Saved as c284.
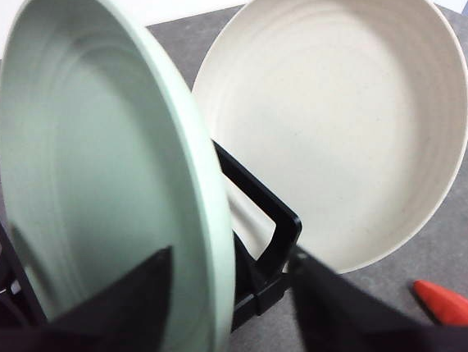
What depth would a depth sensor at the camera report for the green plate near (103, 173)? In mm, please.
193

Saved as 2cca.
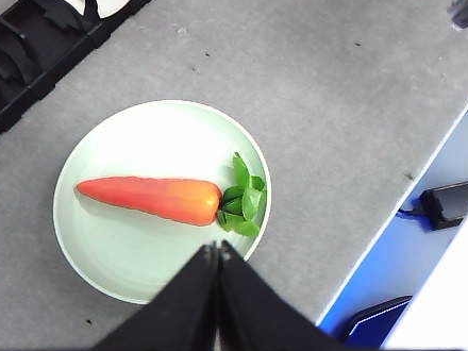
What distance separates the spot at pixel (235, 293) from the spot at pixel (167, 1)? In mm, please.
528

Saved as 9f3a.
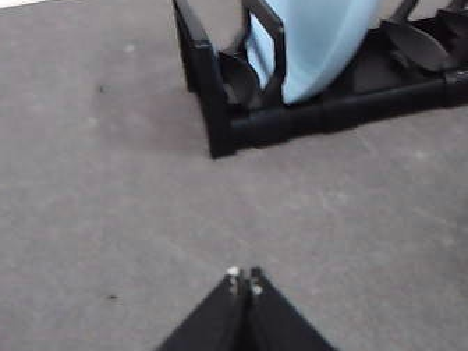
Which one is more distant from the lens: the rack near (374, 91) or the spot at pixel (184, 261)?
rack near (374, 91)

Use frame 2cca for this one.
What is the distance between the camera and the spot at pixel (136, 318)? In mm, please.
89

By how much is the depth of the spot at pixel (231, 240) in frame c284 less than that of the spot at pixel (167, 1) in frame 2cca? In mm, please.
458

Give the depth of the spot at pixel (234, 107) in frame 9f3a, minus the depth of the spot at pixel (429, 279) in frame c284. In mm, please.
112

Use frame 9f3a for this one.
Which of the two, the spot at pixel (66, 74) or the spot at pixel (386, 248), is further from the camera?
spot at pixel (66, 74)

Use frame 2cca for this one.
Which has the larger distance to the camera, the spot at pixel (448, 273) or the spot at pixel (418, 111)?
spot at pixel (418, 111)

